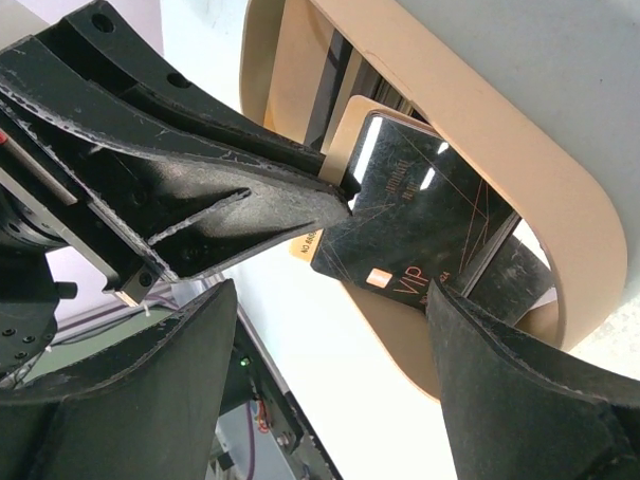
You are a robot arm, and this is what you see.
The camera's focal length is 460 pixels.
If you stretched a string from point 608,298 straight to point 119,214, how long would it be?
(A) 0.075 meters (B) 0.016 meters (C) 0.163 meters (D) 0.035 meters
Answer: (C)
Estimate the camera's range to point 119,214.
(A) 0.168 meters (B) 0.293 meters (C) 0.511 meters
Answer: (A)
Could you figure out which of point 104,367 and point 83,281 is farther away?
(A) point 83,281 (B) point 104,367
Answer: (A)
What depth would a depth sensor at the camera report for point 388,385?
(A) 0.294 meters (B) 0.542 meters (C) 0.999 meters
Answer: (A)
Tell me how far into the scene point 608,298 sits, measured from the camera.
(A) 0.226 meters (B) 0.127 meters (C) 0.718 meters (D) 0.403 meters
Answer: (B)
